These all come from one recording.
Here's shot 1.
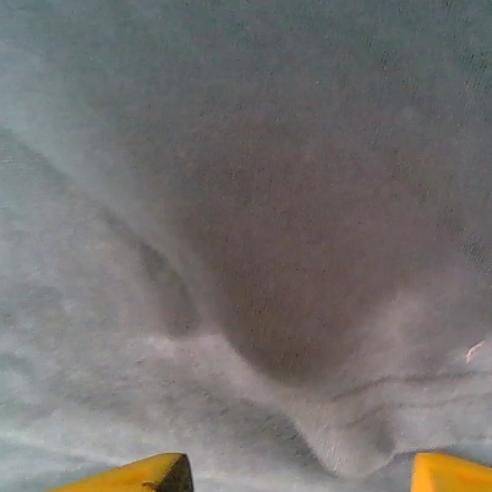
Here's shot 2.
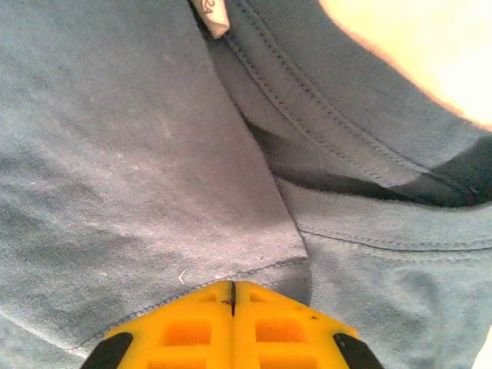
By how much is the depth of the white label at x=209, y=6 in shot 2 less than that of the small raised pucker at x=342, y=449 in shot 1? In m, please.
0.050
